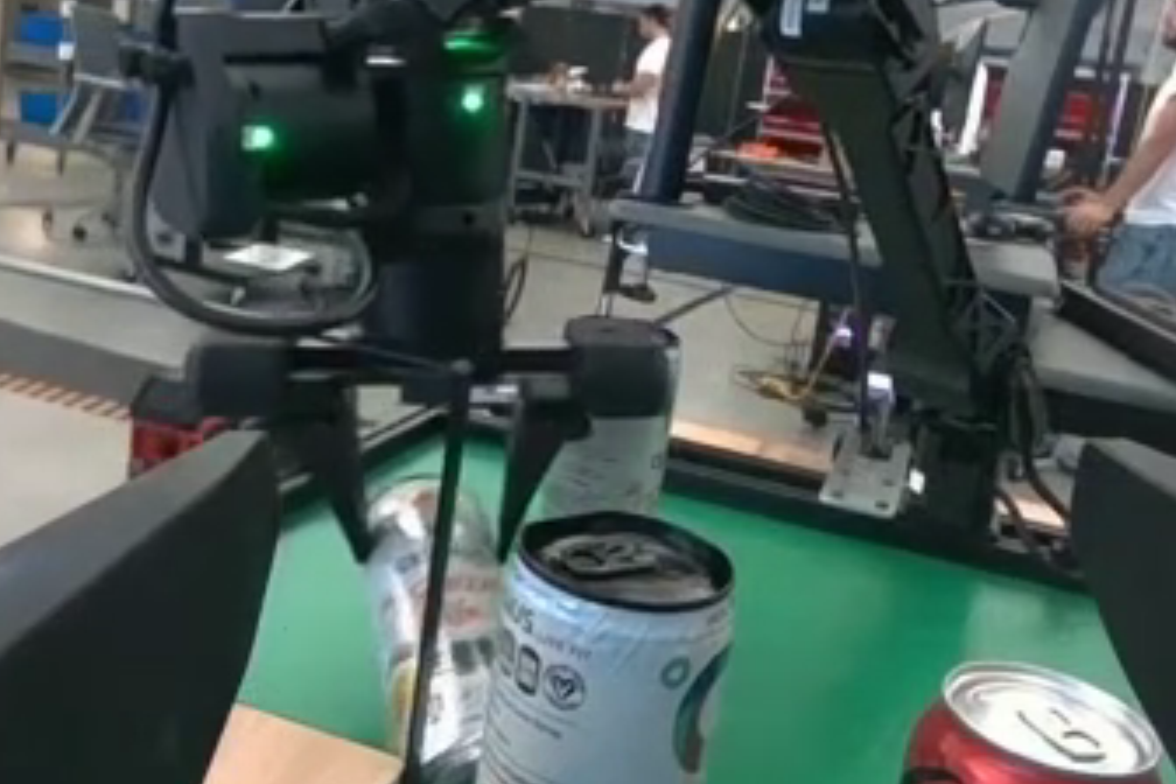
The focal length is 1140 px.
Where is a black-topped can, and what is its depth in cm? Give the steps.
Pixel: (617, 579)
Endpoints: (492, 701), (707, 734)
Apparent size = √((707 − 492)² + (734 − 701)²) = 218 px
True size ≈ 5.1 cm
Depth = focal length × true size ÷ apparent size = 1140 × 5.1 ÷ 218 = 26.7 cm
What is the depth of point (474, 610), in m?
0.426
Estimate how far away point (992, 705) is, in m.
0.289
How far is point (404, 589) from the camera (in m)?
0.442
